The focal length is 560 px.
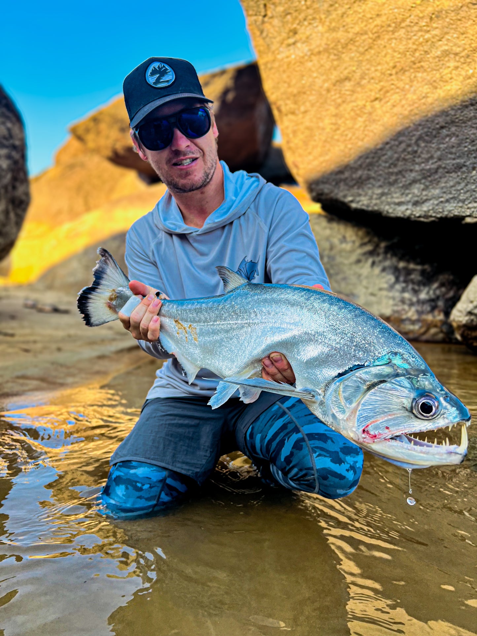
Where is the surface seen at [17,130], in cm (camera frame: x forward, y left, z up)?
(583, 230, 195)

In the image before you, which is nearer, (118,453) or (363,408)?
(363,408)

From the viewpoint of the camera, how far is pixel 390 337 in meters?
1.72

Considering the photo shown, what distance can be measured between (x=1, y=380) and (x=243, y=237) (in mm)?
2244

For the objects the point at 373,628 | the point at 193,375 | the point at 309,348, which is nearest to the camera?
the point at 373,628

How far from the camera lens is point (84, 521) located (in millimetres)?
2096

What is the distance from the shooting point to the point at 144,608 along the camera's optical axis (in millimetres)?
1595

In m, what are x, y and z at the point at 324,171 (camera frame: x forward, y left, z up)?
(4.79, -0.74, 1.25)

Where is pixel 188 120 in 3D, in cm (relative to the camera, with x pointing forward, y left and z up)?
(252, 22, 89)

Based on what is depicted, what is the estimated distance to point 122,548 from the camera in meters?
1.91

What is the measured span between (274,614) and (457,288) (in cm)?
381

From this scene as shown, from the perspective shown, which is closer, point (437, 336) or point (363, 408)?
point (363, 408)

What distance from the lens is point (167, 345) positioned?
7.42ft

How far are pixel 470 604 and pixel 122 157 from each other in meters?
9.86

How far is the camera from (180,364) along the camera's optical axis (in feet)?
8.46

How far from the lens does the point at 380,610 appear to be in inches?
63.1

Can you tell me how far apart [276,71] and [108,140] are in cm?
589

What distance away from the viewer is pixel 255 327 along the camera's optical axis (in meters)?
1.99

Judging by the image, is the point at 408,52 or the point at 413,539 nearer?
the point at 413,539

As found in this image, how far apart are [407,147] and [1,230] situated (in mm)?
4079

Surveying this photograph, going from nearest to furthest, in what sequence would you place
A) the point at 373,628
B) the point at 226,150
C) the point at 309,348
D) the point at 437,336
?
the point at 373,628 → the point at 309,348 → the point at 437,336 → the point at 226,150

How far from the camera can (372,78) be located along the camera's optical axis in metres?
4.30

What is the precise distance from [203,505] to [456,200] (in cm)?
297
